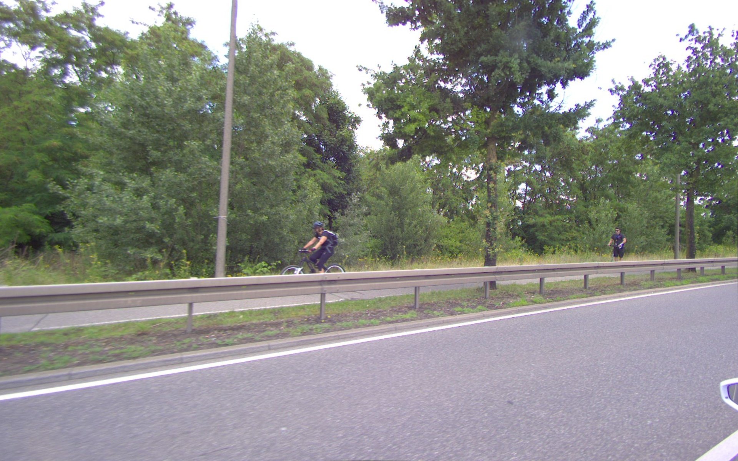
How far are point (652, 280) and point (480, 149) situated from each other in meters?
7.03

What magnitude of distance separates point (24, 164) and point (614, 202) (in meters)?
38.5

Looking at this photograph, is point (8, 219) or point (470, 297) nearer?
point (470, 297)

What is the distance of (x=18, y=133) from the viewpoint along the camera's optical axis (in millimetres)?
15175

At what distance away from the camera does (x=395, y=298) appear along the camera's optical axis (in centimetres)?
805

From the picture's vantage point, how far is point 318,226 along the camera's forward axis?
45.3 ft

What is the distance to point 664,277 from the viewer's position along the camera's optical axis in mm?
13052

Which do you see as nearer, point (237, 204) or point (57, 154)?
point (237, 204)

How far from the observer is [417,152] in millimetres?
10383

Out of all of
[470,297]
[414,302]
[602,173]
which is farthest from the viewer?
[602,173]

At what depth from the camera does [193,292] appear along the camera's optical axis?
16.1 feet

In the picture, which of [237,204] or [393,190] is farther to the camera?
[393,190]

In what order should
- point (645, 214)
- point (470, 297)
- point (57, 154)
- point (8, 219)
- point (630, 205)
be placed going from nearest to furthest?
point (470, 297) < point (8, 219) < point (57, 154) < point (630, 205) < point (645, 214)

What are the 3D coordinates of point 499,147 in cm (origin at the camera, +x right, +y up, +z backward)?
(335, 217, -996)

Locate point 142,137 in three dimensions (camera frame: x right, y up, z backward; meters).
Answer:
(-6.54, 2.62, -10.81)

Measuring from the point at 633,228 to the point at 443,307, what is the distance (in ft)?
79.7

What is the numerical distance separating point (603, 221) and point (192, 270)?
77.4 ft

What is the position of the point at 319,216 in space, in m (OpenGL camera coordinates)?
(-2.01, 0.61, -14.45)

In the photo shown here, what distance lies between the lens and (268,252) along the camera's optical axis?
507 inches

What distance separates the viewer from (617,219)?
29838mm

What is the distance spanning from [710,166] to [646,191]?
14187 millimetres

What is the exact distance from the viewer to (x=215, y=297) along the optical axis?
510 centimetres

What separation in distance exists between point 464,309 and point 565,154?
2623cm
